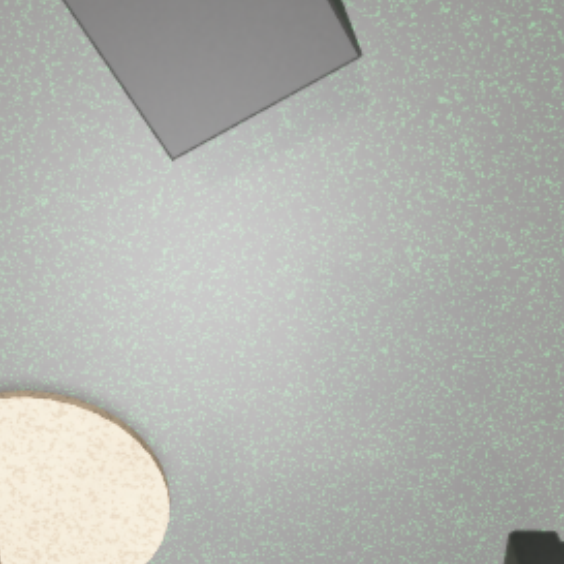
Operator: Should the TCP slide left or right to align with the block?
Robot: left
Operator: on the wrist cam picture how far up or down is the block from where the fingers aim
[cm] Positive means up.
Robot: 4.1
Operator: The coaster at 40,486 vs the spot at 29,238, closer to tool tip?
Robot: spot at 29,238
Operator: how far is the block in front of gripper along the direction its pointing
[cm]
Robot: 12.4
